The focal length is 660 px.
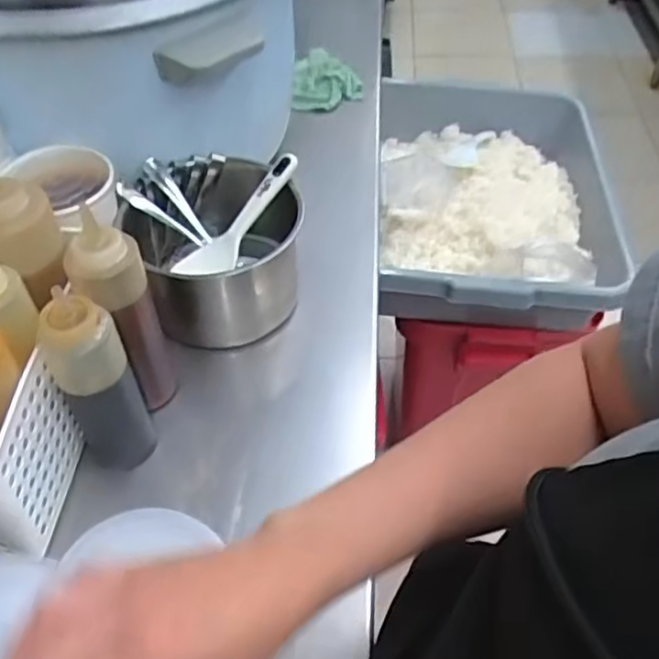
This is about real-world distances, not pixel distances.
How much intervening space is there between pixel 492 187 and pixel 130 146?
0.61 metres

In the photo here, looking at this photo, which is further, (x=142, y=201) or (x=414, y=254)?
(x=414, y=254)

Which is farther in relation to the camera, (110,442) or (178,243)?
(178,243)

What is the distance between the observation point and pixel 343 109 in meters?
0.98

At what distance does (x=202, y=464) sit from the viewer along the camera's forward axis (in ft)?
2.63

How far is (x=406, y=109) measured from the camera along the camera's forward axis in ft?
4.13

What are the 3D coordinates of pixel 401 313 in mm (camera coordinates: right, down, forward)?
(108, -24, 1005)

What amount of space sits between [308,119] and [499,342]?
44.5cm

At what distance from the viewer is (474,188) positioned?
3.759 ft

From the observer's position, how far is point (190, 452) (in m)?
0.77

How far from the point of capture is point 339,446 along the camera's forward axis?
129.1 centimetres

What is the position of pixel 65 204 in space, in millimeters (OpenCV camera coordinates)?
(-236, -111, 585)

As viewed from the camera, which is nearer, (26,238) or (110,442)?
(26,238)

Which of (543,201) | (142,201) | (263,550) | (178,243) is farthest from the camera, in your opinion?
(543,201)

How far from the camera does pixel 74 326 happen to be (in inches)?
18.23

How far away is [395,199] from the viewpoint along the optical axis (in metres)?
1.05

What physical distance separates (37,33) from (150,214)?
18.3 centimetres

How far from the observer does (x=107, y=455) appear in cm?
56.8

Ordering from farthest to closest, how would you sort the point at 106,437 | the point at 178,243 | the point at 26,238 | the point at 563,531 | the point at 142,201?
the point at 178,243, the point at 142,201, the point at 106,437, the point at 26,238, the point at 563,531

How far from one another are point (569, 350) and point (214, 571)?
23.6 centimetres

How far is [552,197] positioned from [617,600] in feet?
3.50

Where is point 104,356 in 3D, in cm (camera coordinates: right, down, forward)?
(-16.5, 2.0, 47.9)

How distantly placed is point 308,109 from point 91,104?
0.996ft
